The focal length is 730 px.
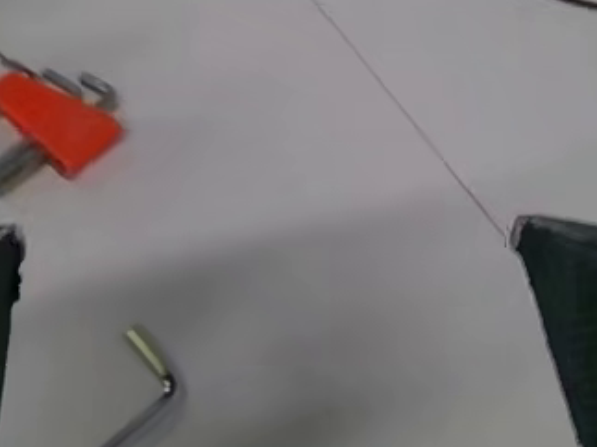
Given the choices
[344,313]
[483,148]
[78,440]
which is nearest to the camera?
[78,440]

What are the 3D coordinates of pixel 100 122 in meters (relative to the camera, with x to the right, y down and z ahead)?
(-0.073, -0.038, 0.264)

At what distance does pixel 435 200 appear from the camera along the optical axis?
0.316m

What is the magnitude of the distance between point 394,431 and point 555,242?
0.156 meters

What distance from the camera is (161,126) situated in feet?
0.935

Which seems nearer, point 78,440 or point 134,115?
point 78,440

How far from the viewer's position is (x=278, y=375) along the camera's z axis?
237 mm

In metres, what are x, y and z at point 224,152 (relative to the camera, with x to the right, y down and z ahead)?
(-0.030, -0.028, 0.289)

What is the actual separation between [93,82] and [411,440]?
0.586 feet

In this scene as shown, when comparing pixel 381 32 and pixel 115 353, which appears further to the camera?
pixel 381 32

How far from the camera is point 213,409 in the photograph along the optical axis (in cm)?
22.2

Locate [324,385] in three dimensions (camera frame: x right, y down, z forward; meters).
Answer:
(0.008, 0.053, 0.241)

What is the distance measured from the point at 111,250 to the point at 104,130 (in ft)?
0.160

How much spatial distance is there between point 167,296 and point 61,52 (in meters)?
0.120

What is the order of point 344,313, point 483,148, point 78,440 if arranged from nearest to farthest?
1. point 78,440
2. point 344,313
3. point 483,148

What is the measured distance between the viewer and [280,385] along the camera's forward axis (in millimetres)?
235

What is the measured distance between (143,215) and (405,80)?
16.2 cm

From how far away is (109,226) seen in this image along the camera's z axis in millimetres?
249

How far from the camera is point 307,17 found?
1.195ft

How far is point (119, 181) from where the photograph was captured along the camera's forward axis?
0.859ft

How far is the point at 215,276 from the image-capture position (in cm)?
25.2

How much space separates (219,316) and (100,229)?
0.051 m
